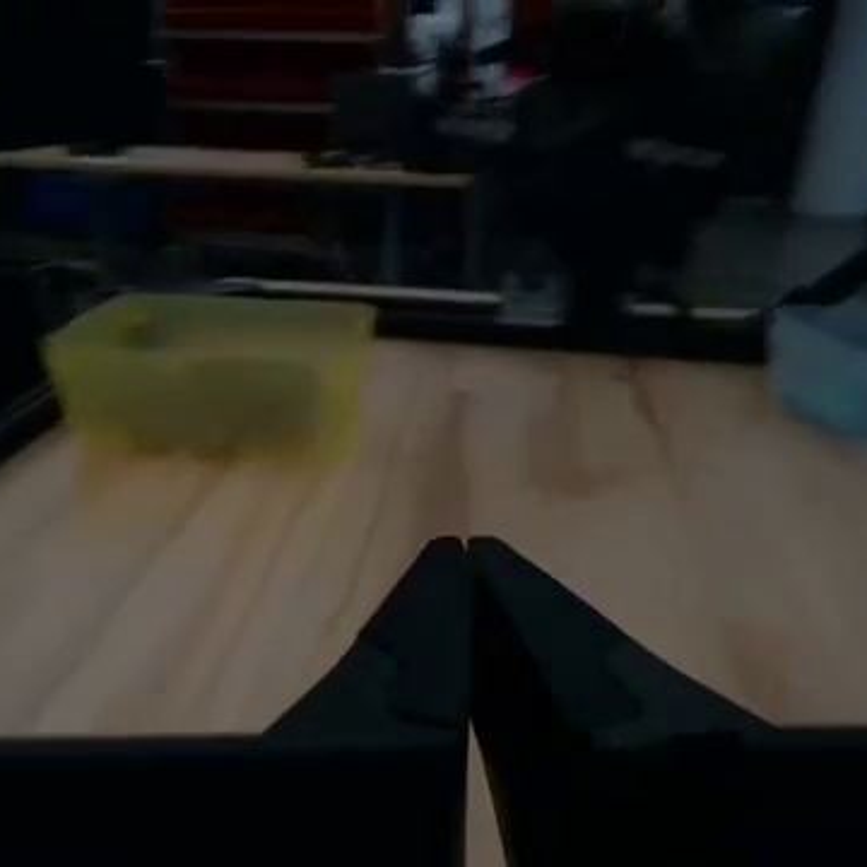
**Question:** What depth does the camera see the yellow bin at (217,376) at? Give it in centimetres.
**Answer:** about 44.0 centimetres

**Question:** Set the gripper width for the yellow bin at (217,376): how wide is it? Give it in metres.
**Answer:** about 0.179 metres

